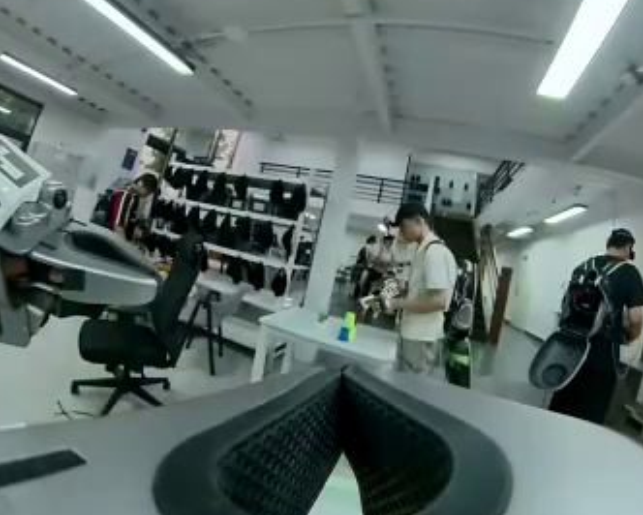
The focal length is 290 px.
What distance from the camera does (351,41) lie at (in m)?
1.903

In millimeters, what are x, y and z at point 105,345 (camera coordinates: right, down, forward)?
(-1184, 503, 1436)

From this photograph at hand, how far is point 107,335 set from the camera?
5.040 ft

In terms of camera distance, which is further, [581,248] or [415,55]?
[581,248]

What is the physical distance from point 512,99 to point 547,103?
311 mm

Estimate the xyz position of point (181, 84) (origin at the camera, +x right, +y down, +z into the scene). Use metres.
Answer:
(-1.882, -2.189, 3.271)

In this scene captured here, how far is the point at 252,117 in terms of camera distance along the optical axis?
3570 mm

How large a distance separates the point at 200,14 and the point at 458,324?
9.859 feet

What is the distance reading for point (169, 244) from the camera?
3.282 meters

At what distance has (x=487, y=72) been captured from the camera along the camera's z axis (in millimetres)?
1782

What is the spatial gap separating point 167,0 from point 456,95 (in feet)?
8.639

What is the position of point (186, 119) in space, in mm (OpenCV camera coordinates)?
(-2131, -2084, 4079)

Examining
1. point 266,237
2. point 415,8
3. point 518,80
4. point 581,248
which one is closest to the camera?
point 415,8

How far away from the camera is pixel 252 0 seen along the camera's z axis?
5.421ft

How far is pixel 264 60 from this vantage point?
2.439 m

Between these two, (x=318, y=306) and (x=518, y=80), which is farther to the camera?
(x=318, y=306)

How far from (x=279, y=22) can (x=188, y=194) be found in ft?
7.019

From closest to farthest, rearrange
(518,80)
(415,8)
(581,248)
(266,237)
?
1. (415,8)
2. (518,80)
3. (266,237)
4. (581,248)

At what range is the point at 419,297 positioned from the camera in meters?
1.609

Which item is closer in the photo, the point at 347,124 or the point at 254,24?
the point at 254,24

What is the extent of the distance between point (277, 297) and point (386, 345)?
1.356 meters

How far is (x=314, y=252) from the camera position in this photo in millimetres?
3179

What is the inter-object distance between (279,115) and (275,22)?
5.209 ft
